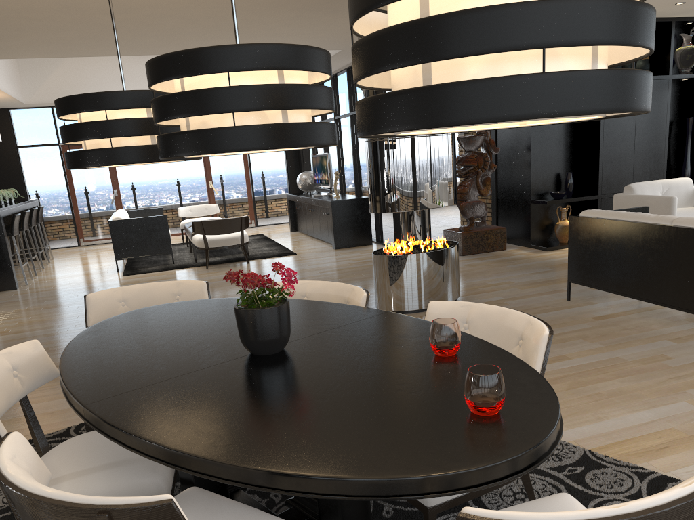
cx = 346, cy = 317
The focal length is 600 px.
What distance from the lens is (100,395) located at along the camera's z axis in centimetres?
174

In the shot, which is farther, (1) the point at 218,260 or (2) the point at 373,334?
(1) the point at 218,260

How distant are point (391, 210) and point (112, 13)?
2.98 m

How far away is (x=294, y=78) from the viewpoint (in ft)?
5.48

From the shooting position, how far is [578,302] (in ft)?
17.0

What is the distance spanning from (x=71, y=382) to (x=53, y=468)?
0.40 metres

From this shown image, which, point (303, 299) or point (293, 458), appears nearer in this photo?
point (293, 458)

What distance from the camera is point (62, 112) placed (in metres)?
2.26

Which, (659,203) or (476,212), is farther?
(476,212)

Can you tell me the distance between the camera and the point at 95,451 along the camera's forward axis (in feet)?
6.97

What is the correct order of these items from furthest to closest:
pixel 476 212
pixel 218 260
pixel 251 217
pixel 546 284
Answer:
pixel 251 217 > pixel 218 260 > pixel 476 212 > pixel 546 284

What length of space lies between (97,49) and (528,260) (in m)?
5.50

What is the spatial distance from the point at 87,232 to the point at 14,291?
4704 mm

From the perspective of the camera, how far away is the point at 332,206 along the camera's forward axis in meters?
9.03

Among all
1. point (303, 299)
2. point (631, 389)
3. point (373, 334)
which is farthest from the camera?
point (631, 389)

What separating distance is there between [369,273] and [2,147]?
27.9ft

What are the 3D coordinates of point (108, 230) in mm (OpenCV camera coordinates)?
(-4918, -1792, 12351)

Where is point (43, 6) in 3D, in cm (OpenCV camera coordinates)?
(-246, -252, 485)

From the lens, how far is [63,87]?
36.3 ft

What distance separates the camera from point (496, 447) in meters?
1.26

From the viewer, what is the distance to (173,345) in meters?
2.17

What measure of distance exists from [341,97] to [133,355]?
9.04m

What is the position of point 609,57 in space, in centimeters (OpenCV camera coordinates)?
(53, -52, 120)
